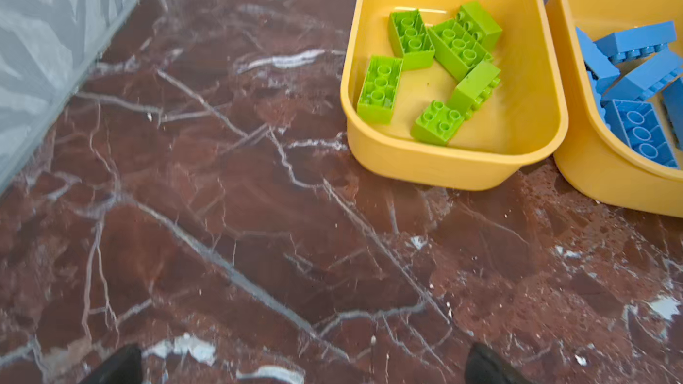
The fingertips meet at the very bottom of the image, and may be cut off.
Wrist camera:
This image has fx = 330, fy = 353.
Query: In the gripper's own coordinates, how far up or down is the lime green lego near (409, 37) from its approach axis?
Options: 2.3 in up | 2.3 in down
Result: 2.3 in up
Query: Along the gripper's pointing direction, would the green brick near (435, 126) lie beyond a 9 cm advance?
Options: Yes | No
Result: Yes
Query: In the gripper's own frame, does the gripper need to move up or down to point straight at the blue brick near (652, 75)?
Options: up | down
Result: up
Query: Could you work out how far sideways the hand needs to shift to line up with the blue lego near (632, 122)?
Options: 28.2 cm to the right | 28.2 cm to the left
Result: 28.2 cm to the right
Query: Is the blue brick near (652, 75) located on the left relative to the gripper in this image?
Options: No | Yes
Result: No
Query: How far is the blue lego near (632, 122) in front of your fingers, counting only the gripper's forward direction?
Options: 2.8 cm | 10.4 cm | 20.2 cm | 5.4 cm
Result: 20.2 cm
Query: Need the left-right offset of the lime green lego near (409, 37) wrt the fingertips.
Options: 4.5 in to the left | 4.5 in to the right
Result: 4.5 in to the right
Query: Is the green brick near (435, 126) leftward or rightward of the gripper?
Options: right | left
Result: right
